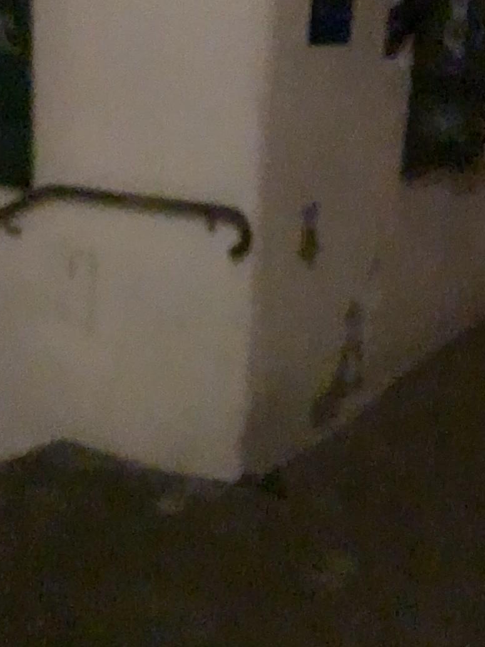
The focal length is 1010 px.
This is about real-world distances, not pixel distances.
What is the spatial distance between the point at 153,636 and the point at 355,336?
1.50 meters

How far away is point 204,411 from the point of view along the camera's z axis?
10.2 ft

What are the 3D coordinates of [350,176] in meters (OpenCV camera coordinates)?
(0.35, -0.48, 3.29)

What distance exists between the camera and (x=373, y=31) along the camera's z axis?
320cm

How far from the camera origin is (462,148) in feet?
13.0

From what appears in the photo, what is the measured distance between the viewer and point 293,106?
2.91m

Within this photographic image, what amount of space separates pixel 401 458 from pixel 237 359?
787 millimetres

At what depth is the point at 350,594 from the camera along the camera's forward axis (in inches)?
103

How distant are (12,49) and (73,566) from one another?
5.30ft

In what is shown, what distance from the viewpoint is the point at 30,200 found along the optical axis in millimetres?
3390

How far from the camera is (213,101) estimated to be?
2.87 m

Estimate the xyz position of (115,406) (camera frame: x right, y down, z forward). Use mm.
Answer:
(-417, 274, 3347)

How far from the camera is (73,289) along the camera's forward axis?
11.0ft

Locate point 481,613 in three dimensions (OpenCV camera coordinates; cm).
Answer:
(61, 74, 256)

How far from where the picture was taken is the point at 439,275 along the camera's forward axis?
4289 millimetres
